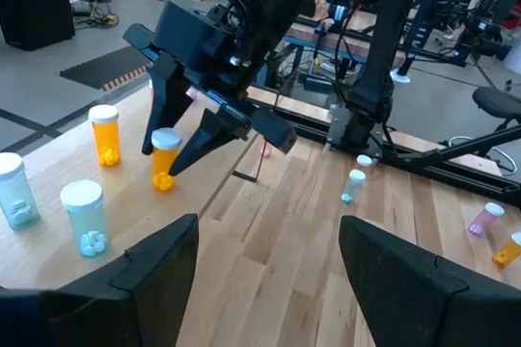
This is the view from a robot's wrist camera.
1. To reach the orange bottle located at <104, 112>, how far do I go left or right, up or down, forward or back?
left 15.0 centimetres, up 1.0 centimetres, forward 21.0 centimetres
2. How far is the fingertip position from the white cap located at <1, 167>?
22.6 centimetres
